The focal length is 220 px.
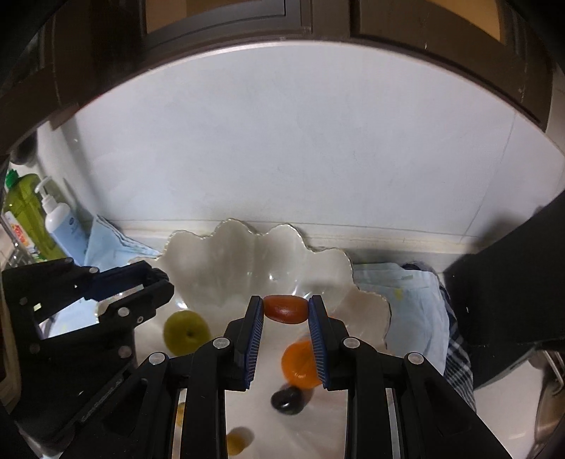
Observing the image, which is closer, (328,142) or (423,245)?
(328,142)

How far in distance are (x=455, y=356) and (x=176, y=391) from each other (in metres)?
0.265

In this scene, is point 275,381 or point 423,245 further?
point 423,245

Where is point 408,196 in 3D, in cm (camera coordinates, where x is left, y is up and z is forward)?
(-12.8, 4.9, 19.9)

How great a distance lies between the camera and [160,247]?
0.276 metres

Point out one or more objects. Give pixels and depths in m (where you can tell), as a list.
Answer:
- green dish soap bottle (24, 212)
- white backsplash (283, 140): 0.174 m
- red-brown oval fruit (286, 309): 0.117 m
- white pump bottle (61, 222)

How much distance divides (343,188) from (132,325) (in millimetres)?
206

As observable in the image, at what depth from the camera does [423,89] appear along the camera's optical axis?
0.381 ft

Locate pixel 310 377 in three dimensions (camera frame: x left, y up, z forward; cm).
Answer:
(-2.0, -11.0, 15.4)

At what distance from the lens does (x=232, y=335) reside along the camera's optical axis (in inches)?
3.43

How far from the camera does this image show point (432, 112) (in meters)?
0.129

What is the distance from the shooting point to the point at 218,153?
187 mm

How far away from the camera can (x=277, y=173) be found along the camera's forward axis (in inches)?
7.84

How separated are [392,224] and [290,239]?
0.392 feet

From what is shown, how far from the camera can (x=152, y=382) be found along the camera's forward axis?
0.051 metres

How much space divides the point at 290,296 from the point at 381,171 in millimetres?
144

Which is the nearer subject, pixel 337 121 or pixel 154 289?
pixel 154 289

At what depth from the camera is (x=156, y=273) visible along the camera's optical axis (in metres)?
0.142
